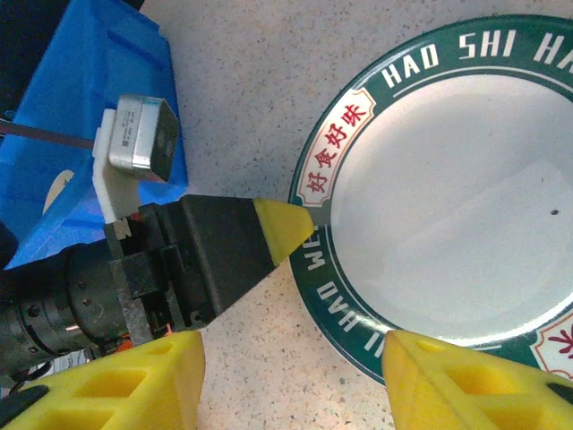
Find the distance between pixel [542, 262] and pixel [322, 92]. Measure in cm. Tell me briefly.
Pixel [542, 262] and pixel [322, 92] sit about 16.9 centimeters from each other.
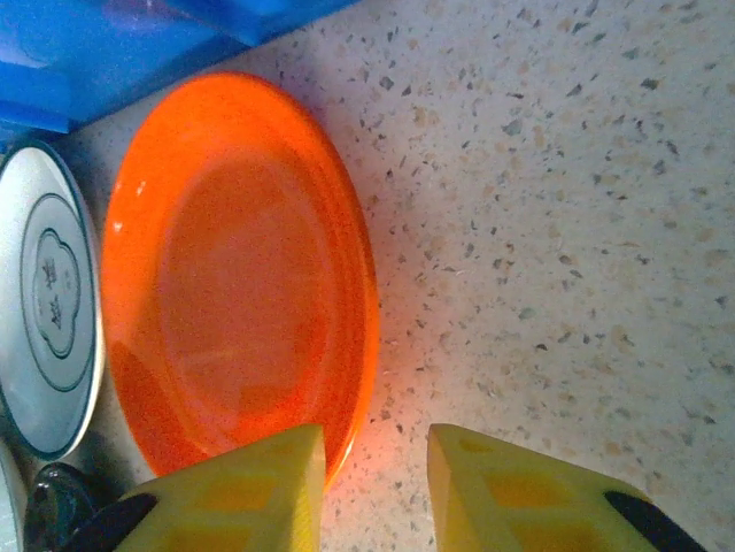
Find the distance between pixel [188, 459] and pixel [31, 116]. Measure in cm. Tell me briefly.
Pixel [188, 459] and pixel [31, 116] sit about 17.3 centimeters from each other.
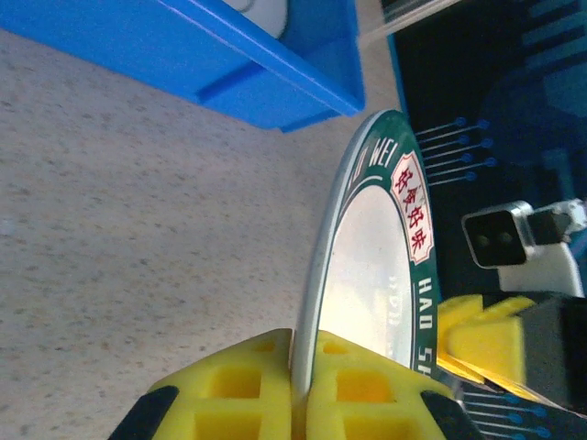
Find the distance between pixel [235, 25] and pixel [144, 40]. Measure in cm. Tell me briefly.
Pixel [235, 25] and pixel [144, 40] sit about 5.4 centimeters from each other.
